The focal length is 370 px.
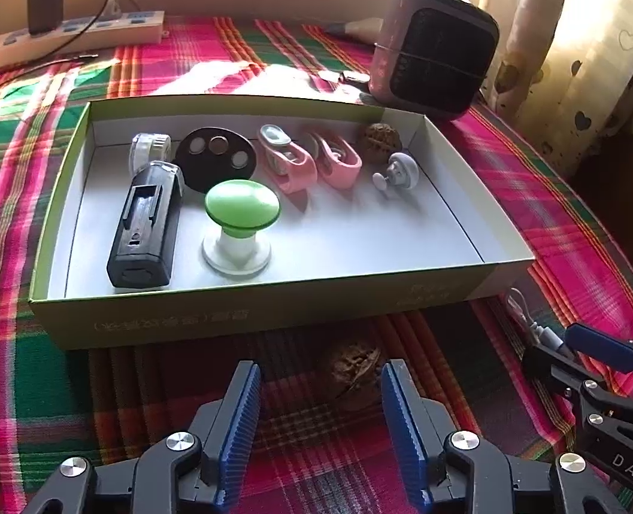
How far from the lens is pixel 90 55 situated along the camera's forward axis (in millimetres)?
295

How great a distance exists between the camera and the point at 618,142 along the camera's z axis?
0.726m

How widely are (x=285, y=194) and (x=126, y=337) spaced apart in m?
0.125

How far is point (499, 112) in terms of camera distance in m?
0.487

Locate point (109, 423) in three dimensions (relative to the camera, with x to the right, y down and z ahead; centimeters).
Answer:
(-7.9, 6.2, 11.3)

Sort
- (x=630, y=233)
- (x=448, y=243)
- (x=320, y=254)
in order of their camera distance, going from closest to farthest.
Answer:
(x=320, y=254), (x=448, y=243), (x=630, y=233)

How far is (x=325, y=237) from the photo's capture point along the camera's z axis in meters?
0.202

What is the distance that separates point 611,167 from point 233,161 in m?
1.053

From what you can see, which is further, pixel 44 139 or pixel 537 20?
pixel 537 20

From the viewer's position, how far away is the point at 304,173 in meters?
0.207

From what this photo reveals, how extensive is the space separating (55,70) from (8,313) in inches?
11.38

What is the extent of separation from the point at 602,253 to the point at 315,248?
0.316 metres

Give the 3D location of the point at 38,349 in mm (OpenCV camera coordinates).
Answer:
(-119, 37, 120)

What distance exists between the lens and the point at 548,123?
2.529ft

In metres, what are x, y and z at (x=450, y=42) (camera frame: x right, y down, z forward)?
(0.124, -0.204, 0.288)

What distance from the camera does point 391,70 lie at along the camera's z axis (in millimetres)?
312

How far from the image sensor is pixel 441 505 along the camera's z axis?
0.061m

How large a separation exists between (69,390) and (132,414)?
0.029 m

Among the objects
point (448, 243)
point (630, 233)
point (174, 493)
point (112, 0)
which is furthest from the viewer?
point (630, 233)

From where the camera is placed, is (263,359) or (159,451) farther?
(263,359)

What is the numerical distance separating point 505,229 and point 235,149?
168 mm

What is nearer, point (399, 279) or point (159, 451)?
point (159, 451)

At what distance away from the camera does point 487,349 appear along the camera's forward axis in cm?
18.3
